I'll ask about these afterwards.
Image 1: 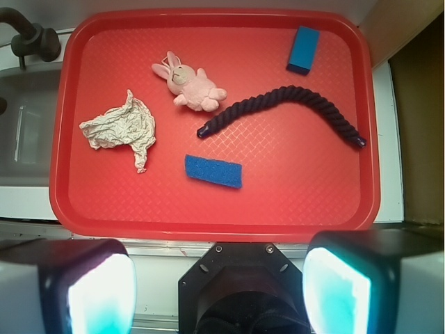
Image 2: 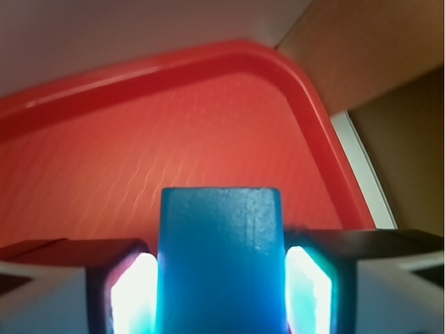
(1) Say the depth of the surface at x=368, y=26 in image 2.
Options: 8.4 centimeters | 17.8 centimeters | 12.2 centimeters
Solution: 12.2 centimeters
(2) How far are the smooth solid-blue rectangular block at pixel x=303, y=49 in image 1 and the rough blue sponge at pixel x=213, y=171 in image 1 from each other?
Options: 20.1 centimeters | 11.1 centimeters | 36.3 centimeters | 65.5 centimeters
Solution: 20.1 centimeters
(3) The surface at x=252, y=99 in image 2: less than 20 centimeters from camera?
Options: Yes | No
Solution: Yes
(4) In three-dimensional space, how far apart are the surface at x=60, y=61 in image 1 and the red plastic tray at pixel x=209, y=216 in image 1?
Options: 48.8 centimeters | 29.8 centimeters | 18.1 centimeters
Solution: 29.8 centimeters
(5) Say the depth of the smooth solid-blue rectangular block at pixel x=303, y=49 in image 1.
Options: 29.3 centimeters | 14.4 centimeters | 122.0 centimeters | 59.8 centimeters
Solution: 29.3 centimeters
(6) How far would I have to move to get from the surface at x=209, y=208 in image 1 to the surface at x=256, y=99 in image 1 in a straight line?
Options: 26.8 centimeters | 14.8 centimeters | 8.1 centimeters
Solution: 14.8 centimeters
